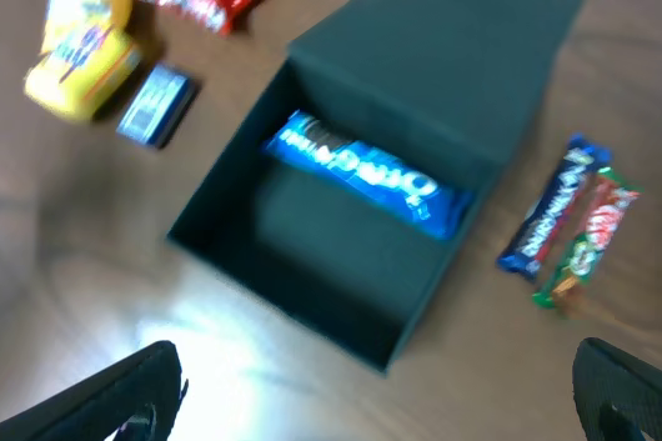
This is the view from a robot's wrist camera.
Query: left or right: which way does the dark blue packet at column 587, row 156 go to reach the lid at column 451, row 56?
Result: left
Query: Getting the small blue box at column 156, row 110 to the lid at column 451, row 56 means moving it which way on screen, right or left?
Result: right
Query: With the lid at column 451, row 56 as the reference, is the dark blue packet at column 587, row 156 down or up on screen?
Result: down
